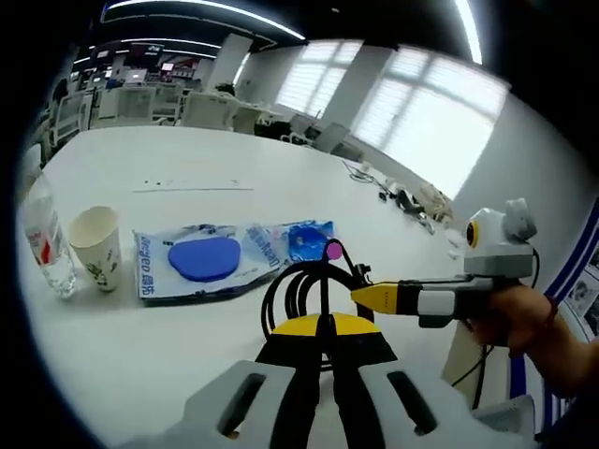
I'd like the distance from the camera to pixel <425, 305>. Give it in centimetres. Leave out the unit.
13.5
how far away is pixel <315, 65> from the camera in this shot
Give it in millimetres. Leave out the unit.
2941
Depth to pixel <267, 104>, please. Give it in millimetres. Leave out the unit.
3022
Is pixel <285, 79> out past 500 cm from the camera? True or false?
false
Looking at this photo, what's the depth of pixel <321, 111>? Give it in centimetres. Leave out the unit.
293.5
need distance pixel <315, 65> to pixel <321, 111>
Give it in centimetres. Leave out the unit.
127.2
